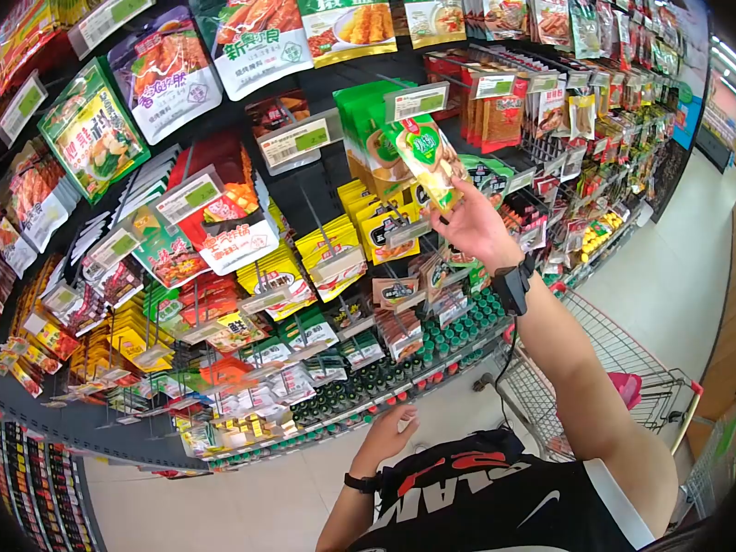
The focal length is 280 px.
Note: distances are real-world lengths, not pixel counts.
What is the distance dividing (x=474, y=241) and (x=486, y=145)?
1.018 feet

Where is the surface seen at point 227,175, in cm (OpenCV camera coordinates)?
(-19.9, -14.1, 34.6)

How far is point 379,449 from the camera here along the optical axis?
0.451 meters

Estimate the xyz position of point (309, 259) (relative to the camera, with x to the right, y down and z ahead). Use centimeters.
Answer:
(-11.3, -3.2, 54.2)

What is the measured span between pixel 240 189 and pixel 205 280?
0.941ft

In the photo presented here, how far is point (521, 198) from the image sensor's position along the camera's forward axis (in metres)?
0.849

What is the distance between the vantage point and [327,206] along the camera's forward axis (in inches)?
31.66

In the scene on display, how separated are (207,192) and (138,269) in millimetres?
360

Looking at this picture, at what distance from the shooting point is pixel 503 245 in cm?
37.1

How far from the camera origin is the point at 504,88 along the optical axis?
340 mm

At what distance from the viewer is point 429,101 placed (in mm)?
324

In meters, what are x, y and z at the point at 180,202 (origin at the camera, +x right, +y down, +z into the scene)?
(-0.229, -0.088, 0.282)

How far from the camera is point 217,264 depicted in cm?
42.5

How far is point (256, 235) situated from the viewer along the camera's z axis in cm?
42.7

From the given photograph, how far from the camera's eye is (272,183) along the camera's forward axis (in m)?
0.638

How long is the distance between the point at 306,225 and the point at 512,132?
0.593m
